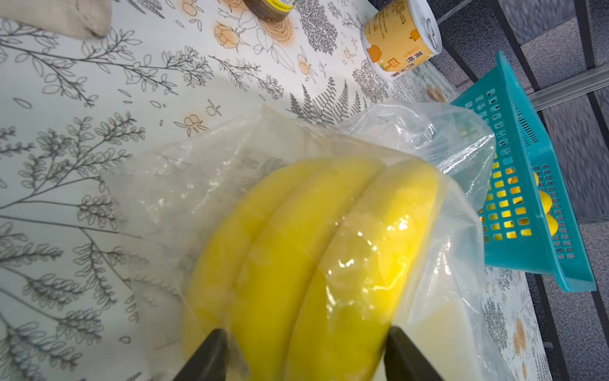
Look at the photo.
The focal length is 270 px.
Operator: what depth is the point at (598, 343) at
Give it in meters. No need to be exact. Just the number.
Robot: 0.55
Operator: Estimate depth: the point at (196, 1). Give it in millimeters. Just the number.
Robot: 176
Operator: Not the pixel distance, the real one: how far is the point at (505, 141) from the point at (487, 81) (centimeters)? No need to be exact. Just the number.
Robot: 8
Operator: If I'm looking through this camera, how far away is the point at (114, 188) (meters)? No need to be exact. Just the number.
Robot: 0.12
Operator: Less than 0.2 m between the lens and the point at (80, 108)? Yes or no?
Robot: Yes.
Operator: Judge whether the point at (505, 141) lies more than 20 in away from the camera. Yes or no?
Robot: No.
